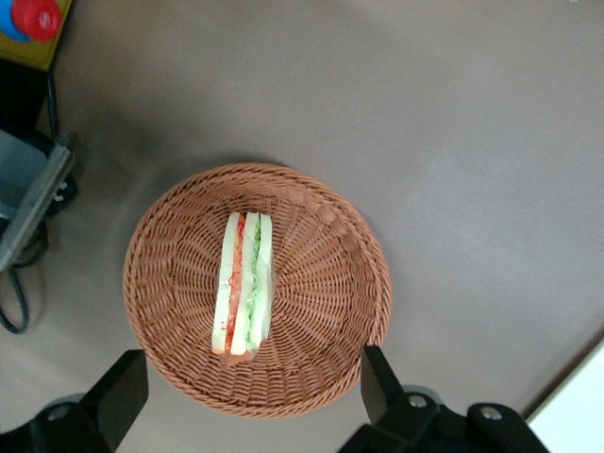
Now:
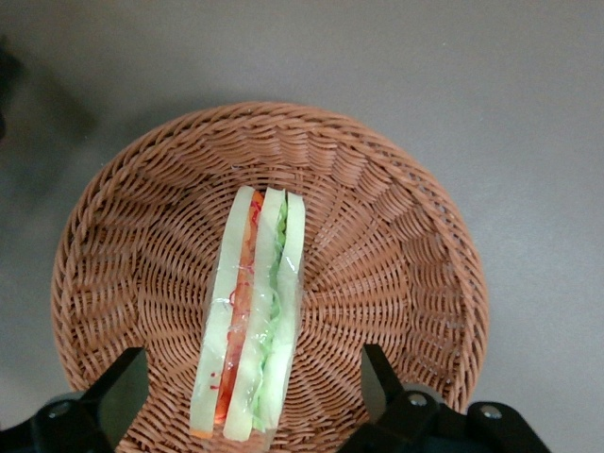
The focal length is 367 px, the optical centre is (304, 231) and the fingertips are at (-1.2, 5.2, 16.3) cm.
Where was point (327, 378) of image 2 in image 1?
[302, 331]
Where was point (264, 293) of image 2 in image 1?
[248, 277]
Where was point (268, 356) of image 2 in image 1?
[252, 311]
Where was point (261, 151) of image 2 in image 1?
[242, 189]
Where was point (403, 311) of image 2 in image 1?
[346, 282]
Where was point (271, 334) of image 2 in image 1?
[253, 299]
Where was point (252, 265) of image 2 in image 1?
[240, 261]
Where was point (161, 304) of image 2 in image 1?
[190, 292]
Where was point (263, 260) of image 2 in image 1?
[247, 258]
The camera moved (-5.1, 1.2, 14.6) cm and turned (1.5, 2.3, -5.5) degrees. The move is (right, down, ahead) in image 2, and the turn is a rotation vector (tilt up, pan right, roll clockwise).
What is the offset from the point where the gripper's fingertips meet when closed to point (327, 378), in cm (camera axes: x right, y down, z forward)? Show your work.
Match in image 1: (302, 331)
Lens distortion: small
Corrected for the turn = (302, 331) rotated by (-1.5, -2.3, 5.5) degrees = (277, 340)
Disparity in x = 277 - 327 = -50 px
Pixels from centre = 277 - 304 = -27 px
Depth = (focal length × move right - pixels from centre × move ahead) / disparity = (367 × (-5.1) - (-27) × 14.6) / (-50) = (-1871.7 - (-394.2)) / (-50) = -1477.5 / (-50) = 29.6 cm
Right of the camera ≈ 1.8 cm
Down from the camera ≈ 12.0 cm
Offset = (right, down, depth) - fingertips = (1.8, 12.0, 29.6) - (-1.2, 5.2, 16.3) = (3.0, 6.8, 13.3) cm
Between the fingers? no
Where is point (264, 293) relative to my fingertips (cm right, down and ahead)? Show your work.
Match in image 1: (248, 277)
Lens distortion: small
Corrected for the turn = (248, 277) rotated by (-1.5, -2.3, 5.5) degrees = (228, 281)
Disparity in x = 228 - 264 = -36 px
Pixels from centre = 228 - 304 = -76 px
Depth = (focal length × move right - pixels from centre × move ahead) / disparity = (367 × (-5.1) - (-76) × 14.6) / (-36) = (-1871.7 - (-1109.6)) / (-36) = -762.1 / (-36) = 21.2 cm
Right of the camera = (x - centre x) × depth / focal length = (264 - 304) × 21.2 / 367 = -2.3 cm
Down from the camera = (y - centre y) × depth / focal length = (293 - 231) × 21.2 / 367 = 3.6 cm
Offset = (right, down, depth) - fingertips = (-2.3, 3.6, 21.2) - (-1.2, 5.2, 16.3) = (-1.1, -1.6, 4.9) cm
Between the fingers? no
